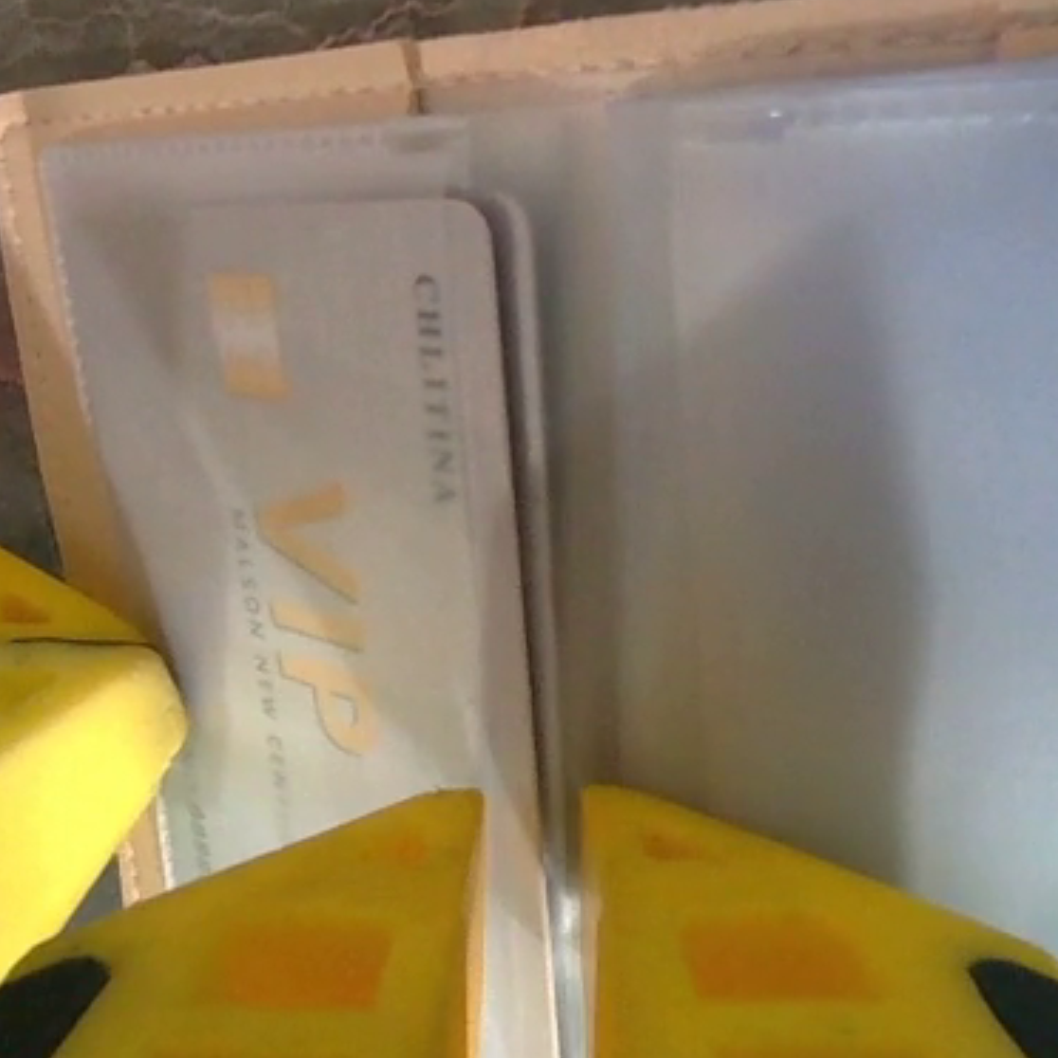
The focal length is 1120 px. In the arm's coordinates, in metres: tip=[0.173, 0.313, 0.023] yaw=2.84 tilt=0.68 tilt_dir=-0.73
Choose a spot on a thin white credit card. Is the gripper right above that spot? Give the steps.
Thin white credit card: at (288, 359)
Going straight down, the gripper lands at: (549, 831)
Gap right in the picture ≈ -0.026 m
Gap up in the picture ≈ 0.039 m
Picture right, in the arm's axes = (cos(yaw), sin(yaw)) = (cos(2.84), sin(2.84)) = (-0.955, 0.297)
Picture up, in the arm's axes = (-sin(yaw), cos(yaw)) = (-0.297, -0.955)
Move = gap right × picture right + gap up × picture up = -0.026 × (-0.955, 0.297) + 0.039 × (-0.297, -0.955) = (0.013, -0.045) m
New position = tip + move = (0.173, 0.313) + (0.013, -0.045) = (0.186, 0.268) m
Length of the move = √(0.013² + (-0.045)²) = 0.047 m
Lined up (within 0.02 m)? 0.047 ≥ 0.02, so no
